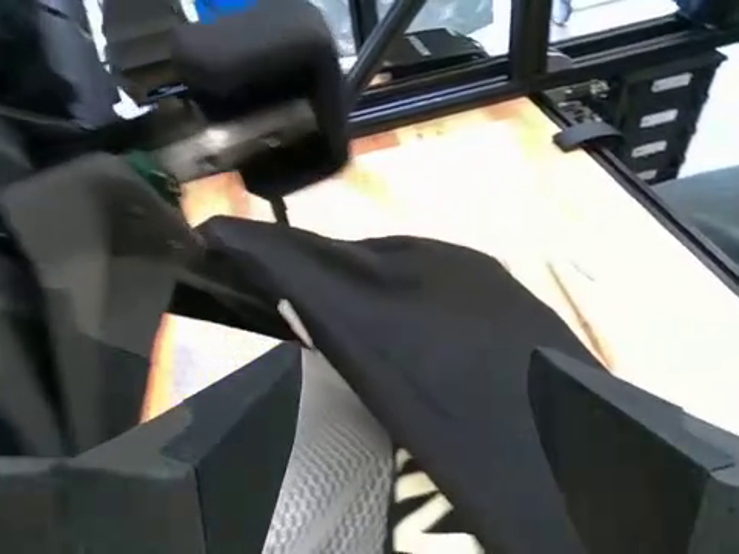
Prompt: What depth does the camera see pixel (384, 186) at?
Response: 0.461 m, roughly.

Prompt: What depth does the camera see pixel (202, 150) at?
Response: 0.158 m, roughly.

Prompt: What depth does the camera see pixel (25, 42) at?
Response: 0.120 m, roughly.

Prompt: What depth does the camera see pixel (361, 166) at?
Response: 0.488 m, roughly.

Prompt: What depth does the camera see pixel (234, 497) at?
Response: 0.068 m, roughly.

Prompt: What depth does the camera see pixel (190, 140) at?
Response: 0.156 m, roughly.

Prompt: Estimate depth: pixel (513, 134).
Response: Maybe 0.488 m.

